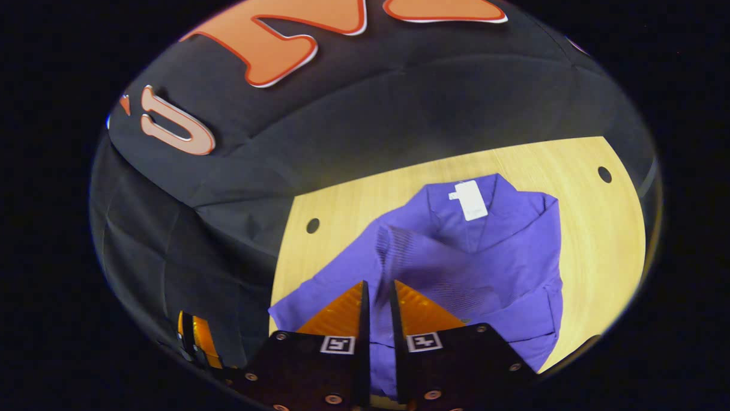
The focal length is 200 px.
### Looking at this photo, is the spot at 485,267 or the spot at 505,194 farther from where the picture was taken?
The spot at 505,194.

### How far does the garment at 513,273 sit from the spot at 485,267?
Approximately 58 mm.

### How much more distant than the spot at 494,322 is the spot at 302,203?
Approximately 432 mm.

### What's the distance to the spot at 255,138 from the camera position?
Approximately 325 mm.

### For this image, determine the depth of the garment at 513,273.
Approximately 243 mm.

